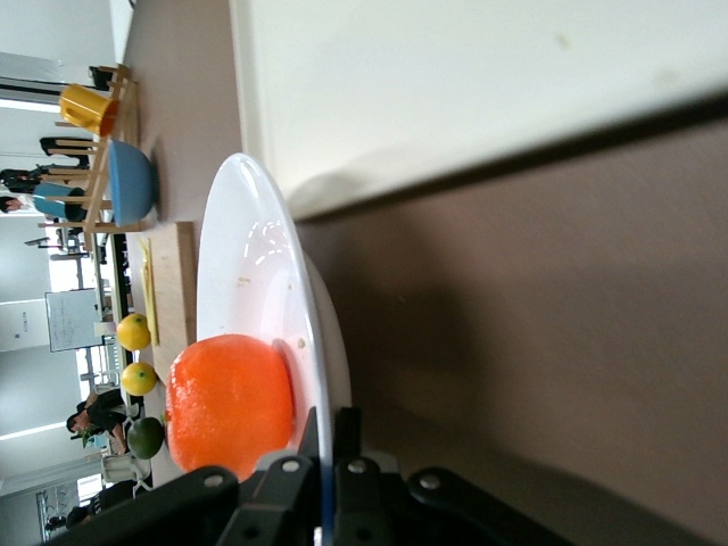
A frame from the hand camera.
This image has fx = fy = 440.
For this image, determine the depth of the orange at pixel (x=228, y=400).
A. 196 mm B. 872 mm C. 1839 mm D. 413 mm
A. 196 mm
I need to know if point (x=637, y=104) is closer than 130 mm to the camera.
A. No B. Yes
B. Yes
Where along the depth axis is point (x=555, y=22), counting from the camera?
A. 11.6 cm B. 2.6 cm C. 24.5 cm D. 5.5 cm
A. 11.6 cm
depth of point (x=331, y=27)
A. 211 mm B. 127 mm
A. 211 mm
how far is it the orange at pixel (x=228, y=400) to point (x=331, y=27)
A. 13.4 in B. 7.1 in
B. 7.1 in
